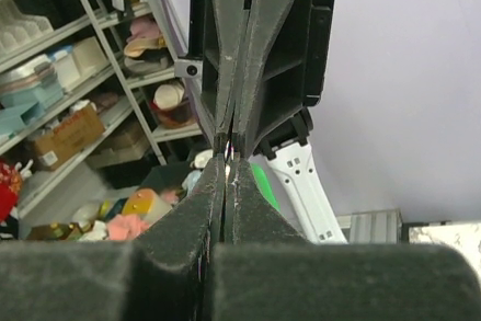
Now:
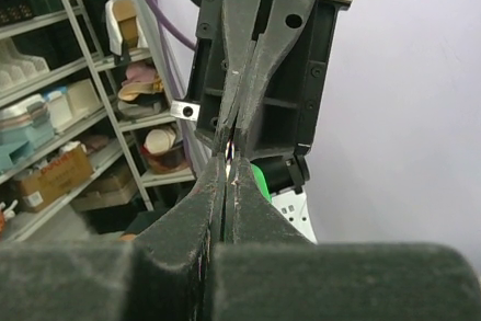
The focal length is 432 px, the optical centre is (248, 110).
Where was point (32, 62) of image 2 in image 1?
[35, 22]
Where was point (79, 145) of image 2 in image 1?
[89, 103]
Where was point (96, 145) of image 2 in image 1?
[106, 103]
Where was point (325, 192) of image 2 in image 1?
[333, 138]
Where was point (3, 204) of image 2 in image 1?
[20, 164]
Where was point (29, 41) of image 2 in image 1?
[30, 0]
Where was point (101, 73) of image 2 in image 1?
[105, 30]
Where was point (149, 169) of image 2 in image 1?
[160, 124]
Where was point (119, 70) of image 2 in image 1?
[124, 26]
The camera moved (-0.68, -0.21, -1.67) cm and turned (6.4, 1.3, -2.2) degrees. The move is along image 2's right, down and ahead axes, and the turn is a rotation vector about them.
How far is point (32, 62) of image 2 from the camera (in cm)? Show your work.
In image 1: (35, 22)
Lens distortion: small
With the camera's turn undone = (35, 22) rotated by (-6.4, -1.3, 2.2) degrees = (29, 62)
Disparity in x = 29 - 32 = -3 px, too small to triangulate
Estimated depth ~ 246.7 cm
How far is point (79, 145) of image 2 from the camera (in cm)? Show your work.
In image 1: (89, 103)
Lens distortion: small
With the camera's turn undone = (89, 103) rotated by (-6.4, -1.3, 2.2) degrees = (77, 145)
Disparity in x = 77 - 79 = -2 px, too small to triangulate
Estimated depth ~ 248.0 cm
